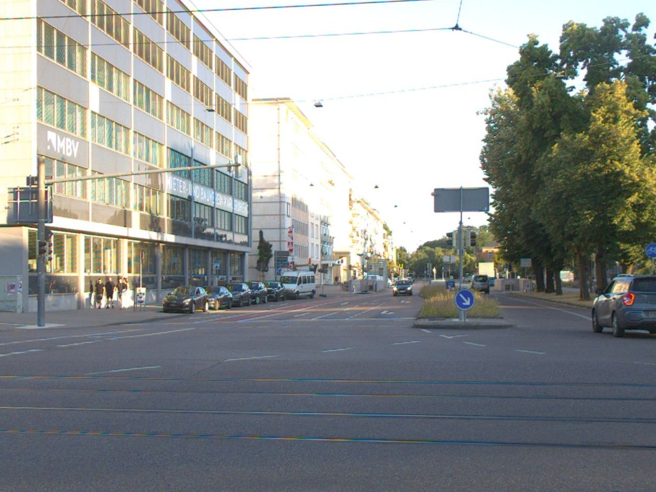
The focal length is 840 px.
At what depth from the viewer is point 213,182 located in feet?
245

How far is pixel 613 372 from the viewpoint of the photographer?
42.9 feet

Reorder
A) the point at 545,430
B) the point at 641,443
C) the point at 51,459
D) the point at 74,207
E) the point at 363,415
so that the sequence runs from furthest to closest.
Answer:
the point at 74,207
the point at 363,415
the point at 545,430
the point at 641,443
the point at 51,459

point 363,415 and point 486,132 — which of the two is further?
point 486,132

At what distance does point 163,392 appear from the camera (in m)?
10.9

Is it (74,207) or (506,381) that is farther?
(74,207)

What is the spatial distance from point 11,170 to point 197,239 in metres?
28.1

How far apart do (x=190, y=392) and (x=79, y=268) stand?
127 feet

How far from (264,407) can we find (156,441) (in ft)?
7.73

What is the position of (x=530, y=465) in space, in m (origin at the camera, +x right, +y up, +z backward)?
(1.60, -1.66, -6.72)

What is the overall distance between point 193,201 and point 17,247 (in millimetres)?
27651

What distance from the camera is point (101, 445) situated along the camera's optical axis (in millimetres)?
7449

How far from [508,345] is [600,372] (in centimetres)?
573

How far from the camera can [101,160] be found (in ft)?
164

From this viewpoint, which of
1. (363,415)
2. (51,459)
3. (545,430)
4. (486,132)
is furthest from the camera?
(486,132)

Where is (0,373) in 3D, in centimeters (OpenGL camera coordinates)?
(-534, -198, -1343)

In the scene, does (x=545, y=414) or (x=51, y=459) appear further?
(x=545, y=414)

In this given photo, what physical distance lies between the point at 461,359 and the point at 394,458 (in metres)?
8.38

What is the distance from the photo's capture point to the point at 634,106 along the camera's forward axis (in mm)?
49445

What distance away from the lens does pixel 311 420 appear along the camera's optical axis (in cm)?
896

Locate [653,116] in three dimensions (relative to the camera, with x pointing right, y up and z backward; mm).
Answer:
(18434, 6981, -48900)

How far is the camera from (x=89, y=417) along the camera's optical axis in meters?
9.16

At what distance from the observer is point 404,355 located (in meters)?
16.1
